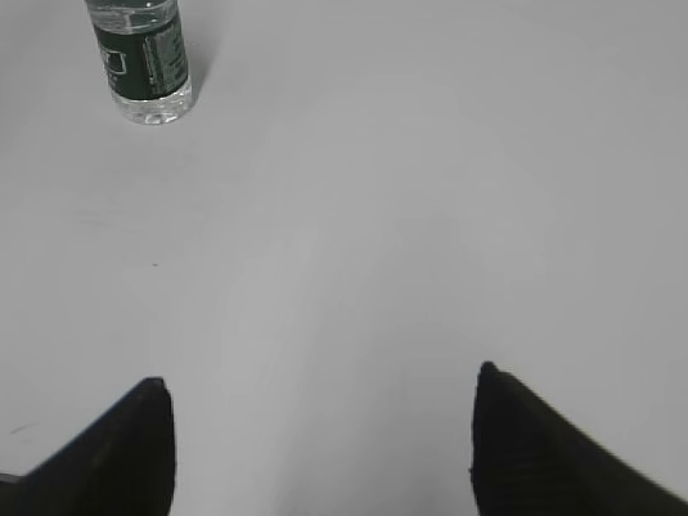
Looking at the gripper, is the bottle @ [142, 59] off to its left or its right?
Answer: left
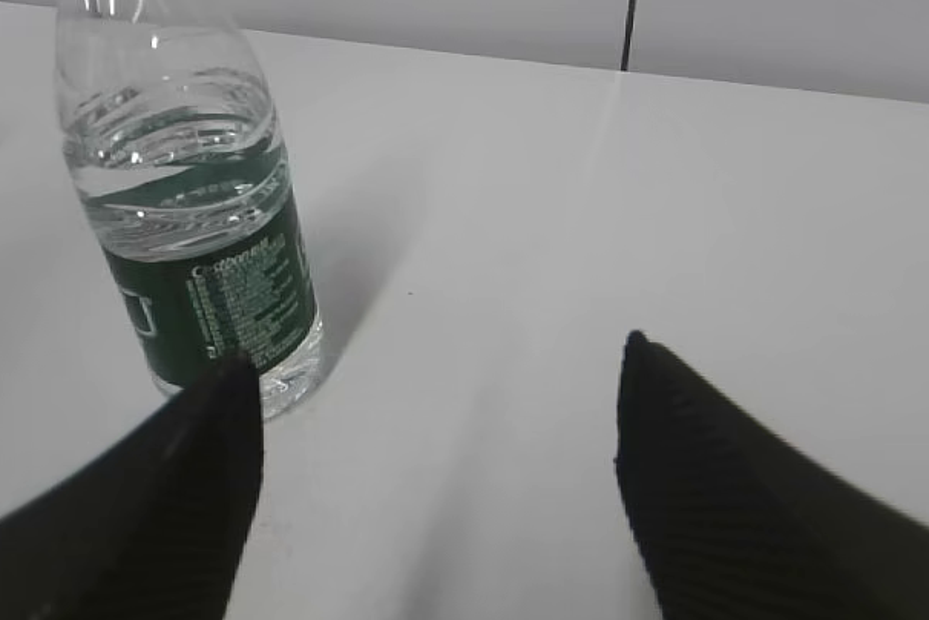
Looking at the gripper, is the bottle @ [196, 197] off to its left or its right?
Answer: left
